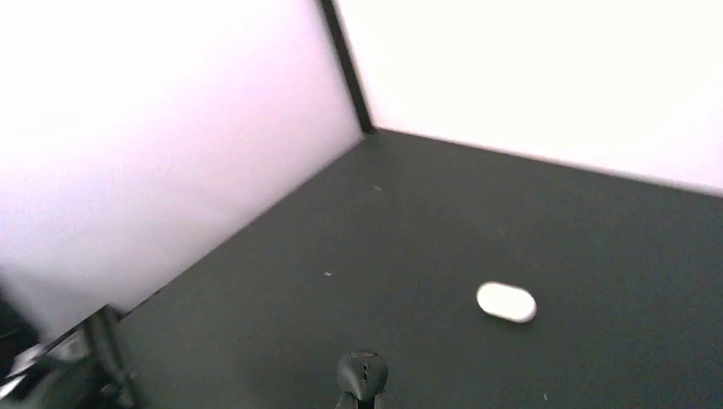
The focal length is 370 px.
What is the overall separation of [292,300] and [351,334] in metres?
0.129

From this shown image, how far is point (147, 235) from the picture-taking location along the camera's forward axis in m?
0.738

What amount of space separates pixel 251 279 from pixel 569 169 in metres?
0.579

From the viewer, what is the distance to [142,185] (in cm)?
70.8

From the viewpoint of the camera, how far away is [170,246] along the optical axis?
776mm

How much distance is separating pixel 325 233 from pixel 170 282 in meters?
0.322

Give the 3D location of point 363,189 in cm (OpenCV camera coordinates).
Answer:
(1.3, -3.4, 76.6)

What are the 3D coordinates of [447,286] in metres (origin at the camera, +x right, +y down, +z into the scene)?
(0.125, 0.112, 0.513)

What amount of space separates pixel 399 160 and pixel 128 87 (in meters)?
0.536

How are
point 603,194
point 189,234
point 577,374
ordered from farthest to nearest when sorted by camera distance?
point 189,234 → point 603,194 → point 577,374

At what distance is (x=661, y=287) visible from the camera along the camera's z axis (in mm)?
422

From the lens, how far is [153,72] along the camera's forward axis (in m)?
0.665

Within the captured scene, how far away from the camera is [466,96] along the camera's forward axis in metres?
0.730

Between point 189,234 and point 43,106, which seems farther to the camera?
point 189,234

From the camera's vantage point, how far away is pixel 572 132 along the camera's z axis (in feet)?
2.024

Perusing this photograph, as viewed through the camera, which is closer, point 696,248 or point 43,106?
point 696,248

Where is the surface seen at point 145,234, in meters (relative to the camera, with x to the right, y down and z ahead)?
(-0.426, 0.058, 0.736)

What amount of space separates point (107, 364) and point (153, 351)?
80mm

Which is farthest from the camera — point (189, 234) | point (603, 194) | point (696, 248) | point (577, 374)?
point (189, 234)

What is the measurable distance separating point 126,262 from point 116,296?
0.241 ft

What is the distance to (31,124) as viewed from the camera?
0.576 metres

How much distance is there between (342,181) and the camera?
816 mm

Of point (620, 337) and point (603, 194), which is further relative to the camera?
point (603, 194)
